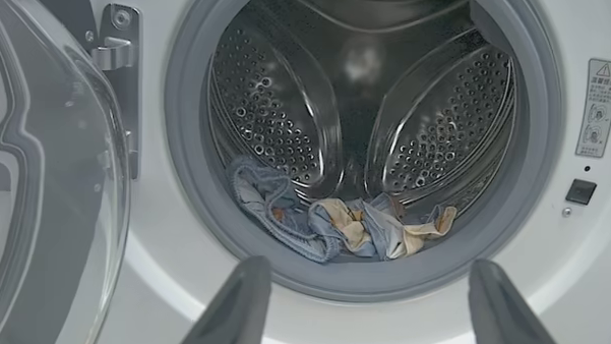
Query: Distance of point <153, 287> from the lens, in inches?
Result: The camera is 19.8 inches from point <153, 287>.
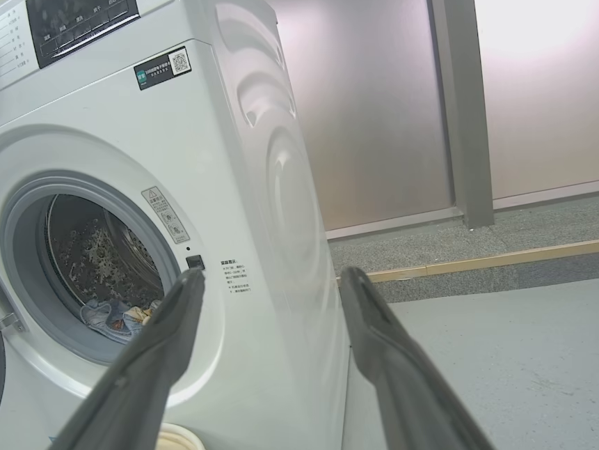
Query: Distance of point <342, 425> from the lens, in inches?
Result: The camera is 27.7 inches from point <342, 425>.
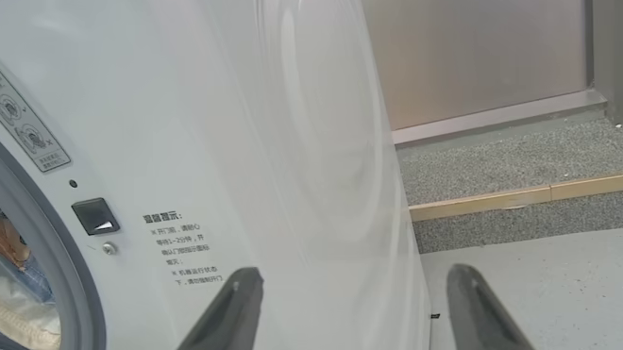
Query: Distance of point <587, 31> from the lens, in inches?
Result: The camera is 39.2 inches from point <587, 31>.
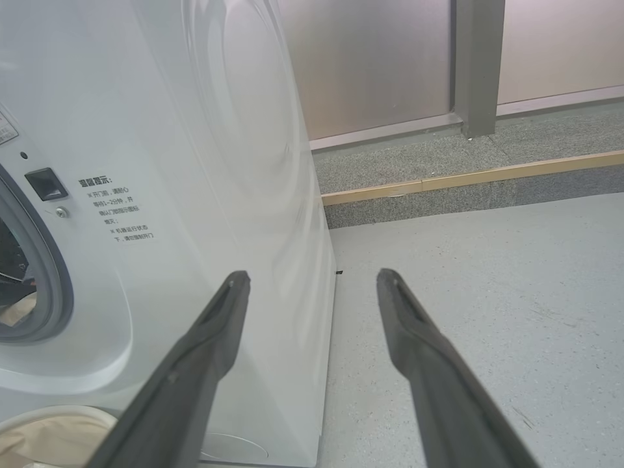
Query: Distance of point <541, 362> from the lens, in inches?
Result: The camera is 20.1 inches from point <541, 362>.
